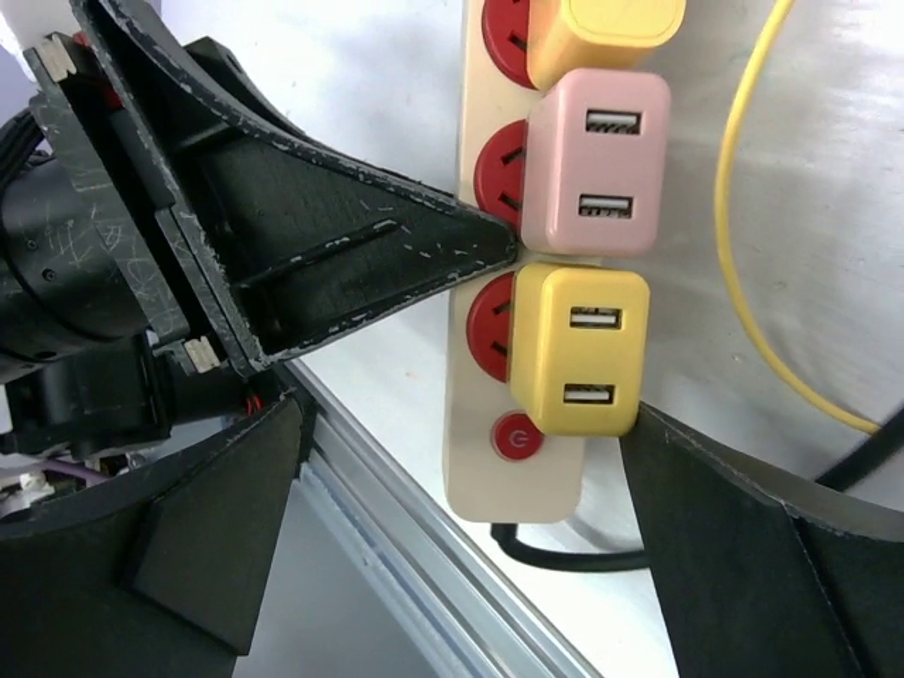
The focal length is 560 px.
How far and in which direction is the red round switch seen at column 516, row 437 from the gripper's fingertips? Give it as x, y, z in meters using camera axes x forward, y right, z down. (0.023, 0.018, 0.010)
